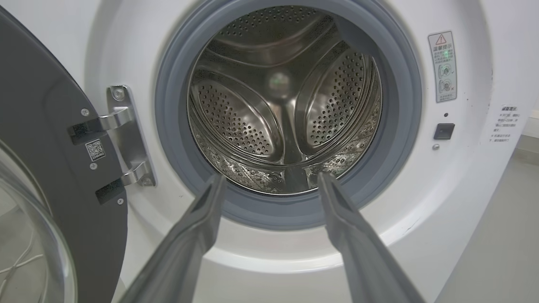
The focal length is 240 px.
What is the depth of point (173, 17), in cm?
24.8
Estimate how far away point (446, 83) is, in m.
0.278
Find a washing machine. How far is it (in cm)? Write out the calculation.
Pixel: (150, 95)
Endpoints: (19, 171), (502, 171)
Apparent size = 502 - 19 = 483 px
Real size ≈ 55.3 cm
Distance = focal length × real size / apparent size = 240 × 55.3 / 483 = 27.5 cm
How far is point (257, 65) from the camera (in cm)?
61.7
